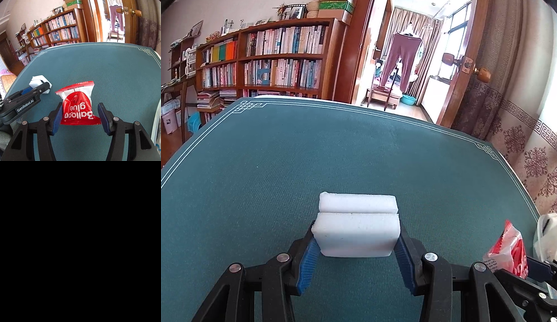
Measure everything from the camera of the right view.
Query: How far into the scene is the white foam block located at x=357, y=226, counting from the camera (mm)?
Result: 93 mm.
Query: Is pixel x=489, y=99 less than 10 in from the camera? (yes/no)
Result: no
